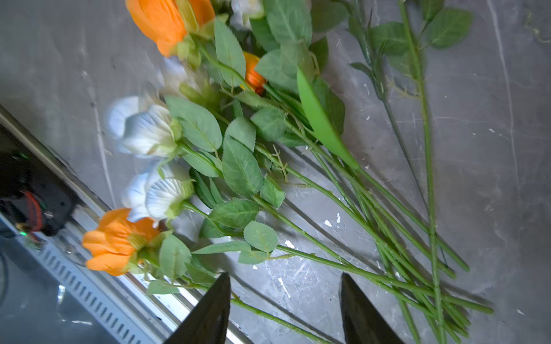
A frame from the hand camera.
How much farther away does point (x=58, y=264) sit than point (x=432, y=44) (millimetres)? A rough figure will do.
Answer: 82
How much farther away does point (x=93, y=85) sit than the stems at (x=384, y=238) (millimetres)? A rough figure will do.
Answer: 49
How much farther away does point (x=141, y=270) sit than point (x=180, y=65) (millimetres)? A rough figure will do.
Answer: 33
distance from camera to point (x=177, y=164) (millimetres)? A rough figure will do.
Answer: 227
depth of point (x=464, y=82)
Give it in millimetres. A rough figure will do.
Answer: 211
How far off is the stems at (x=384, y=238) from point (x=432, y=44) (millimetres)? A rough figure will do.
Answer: 206
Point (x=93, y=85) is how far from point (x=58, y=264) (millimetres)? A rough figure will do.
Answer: 255
